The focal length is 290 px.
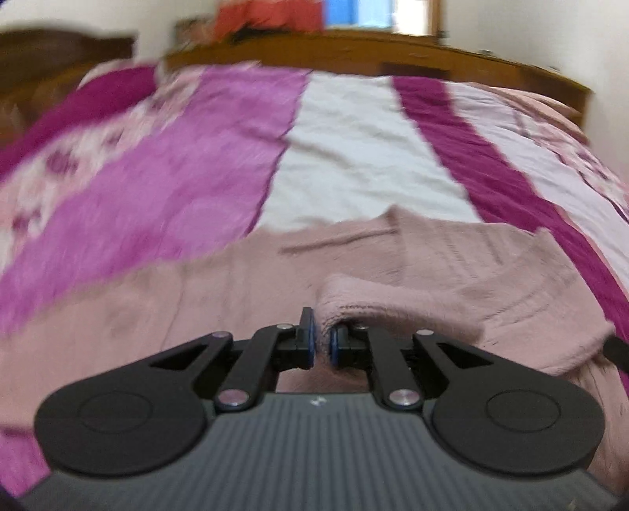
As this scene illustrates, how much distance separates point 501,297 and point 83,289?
1.396ft

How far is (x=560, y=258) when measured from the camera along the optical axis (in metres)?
0.251

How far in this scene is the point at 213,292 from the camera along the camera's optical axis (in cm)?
25.2

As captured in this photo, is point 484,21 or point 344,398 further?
point 484,21

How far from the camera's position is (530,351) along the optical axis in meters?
0.184

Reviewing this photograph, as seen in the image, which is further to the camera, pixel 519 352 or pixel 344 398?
pixel 519 352

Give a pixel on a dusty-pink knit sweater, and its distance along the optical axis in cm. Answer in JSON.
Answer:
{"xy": [452, 267], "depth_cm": 26.8}

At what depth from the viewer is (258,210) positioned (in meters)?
0.373

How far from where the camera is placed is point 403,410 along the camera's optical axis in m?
0.055

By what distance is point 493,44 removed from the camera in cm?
202.5

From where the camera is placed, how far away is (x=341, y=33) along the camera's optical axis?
6.311 ft

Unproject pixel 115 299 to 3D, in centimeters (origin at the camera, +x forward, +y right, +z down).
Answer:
(23.2, -20.0, 5.7)

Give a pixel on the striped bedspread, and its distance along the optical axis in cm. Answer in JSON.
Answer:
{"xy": [354, 149], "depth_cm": 51.1}

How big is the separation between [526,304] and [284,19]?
251.6 cm

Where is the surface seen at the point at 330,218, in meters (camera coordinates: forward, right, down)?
(0.347, 0.013, -0.027)

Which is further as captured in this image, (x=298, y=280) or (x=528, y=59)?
(x=528, y=59)

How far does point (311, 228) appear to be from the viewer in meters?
0.321

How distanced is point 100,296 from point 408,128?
65.5cm

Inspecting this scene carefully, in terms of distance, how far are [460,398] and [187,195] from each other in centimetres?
43.4
